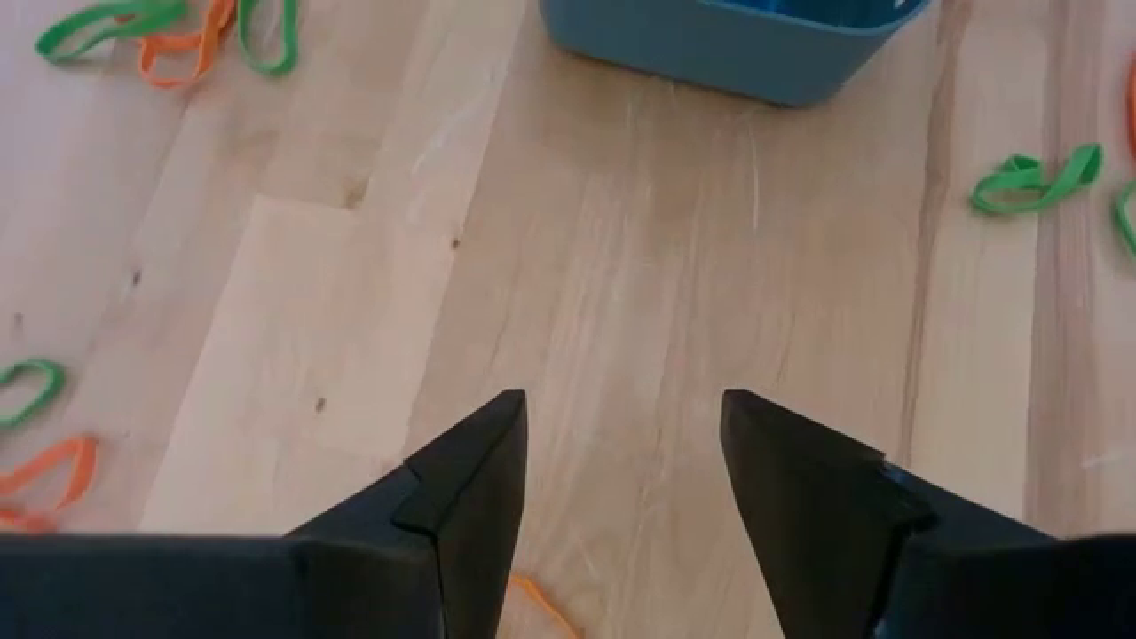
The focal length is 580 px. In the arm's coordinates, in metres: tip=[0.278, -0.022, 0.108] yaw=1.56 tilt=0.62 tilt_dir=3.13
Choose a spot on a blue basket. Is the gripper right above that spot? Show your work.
Blue basket: at (771, 50)
Spot straight below the gripper: (599, 455)
Error right in the picture ≈ 0.063 m
Error up in the picture ≈ 0.145 m
Picture right, in the arm's axes = (cos(yaw), sin(yaw)) = (cos(1.56), sin(1.56)) = (0.011, 1.000)
Picture up, in the arm's axes = (-sin(yaw), cos(yaw)) = (-1.000, 0.011)
Move = error right × picture right + error up × picture up = 0.063 × (0.011, 1.000) + 0.145 × (-1.000, 0.011) = (-0.144, 0.065) m
Target = tip + move = (0.278, -0.022) + (-0.144, 0.065) = (0.134, 0.043) m
Length of the move = √((-0.144)² + 0.065²) = 0.158 m
Lined up (within 0.02 m)? 0.158 ≥ 0.02, so no
